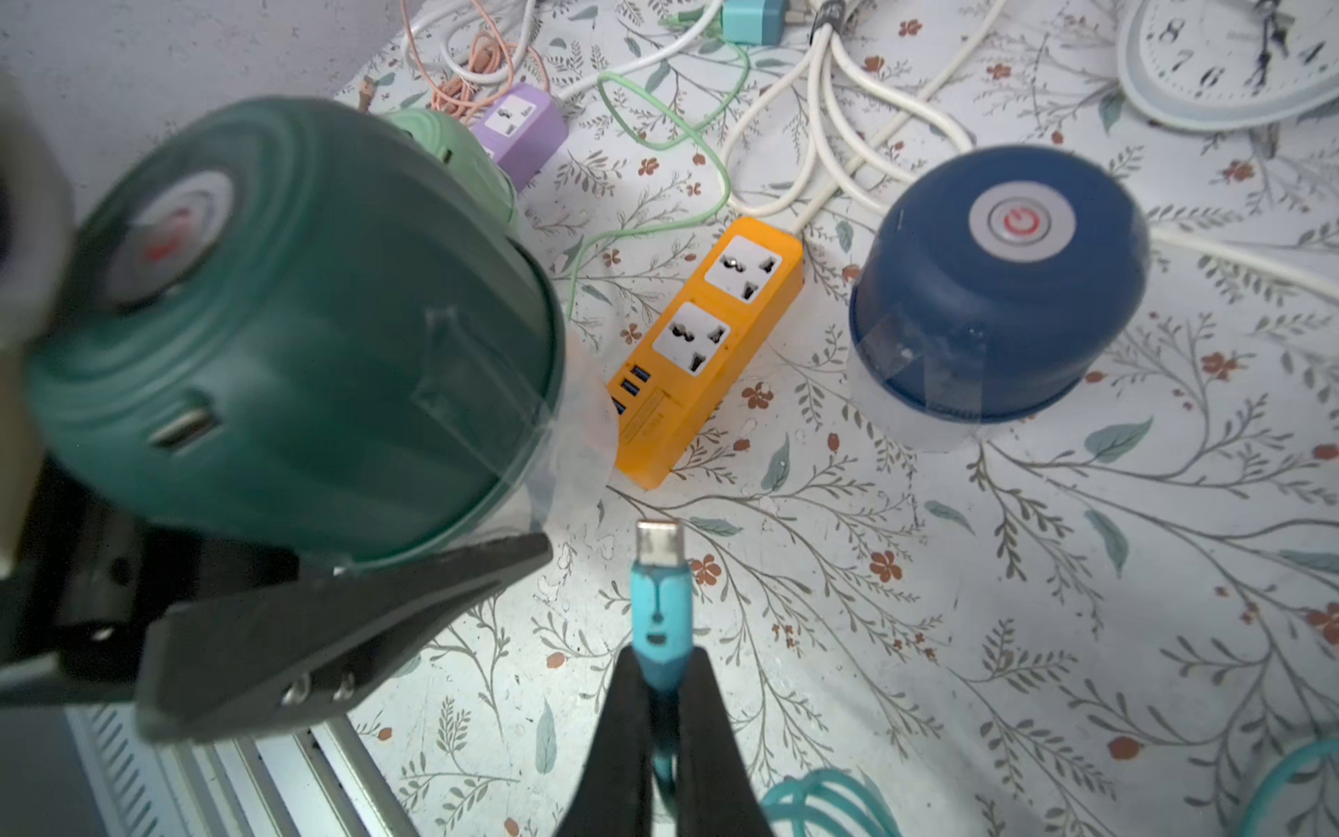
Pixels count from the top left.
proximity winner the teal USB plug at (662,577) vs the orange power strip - the teal USB plug
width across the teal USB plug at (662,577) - 1.0 centimeters
